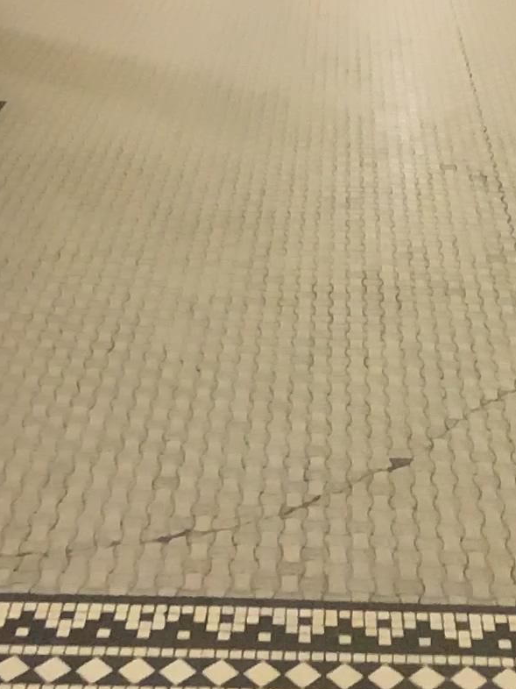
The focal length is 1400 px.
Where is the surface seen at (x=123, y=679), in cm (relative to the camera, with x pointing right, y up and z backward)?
(-20, -49, -213)

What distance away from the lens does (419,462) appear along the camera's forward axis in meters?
2.64

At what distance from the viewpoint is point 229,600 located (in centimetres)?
228

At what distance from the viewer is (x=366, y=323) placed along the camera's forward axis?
10.3 ft

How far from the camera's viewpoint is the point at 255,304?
3.20m

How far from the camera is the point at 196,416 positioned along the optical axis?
277 centimetres

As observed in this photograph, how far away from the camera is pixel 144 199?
3.75m

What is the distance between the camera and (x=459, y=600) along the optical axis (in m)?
2.29

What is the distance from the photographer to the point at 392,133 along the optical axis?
4.20 meters

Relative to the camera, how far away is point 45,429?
2728mm

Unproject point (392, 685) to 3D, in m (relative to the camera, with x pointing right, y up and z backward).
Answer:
(0.20, -0.51, -2.11)
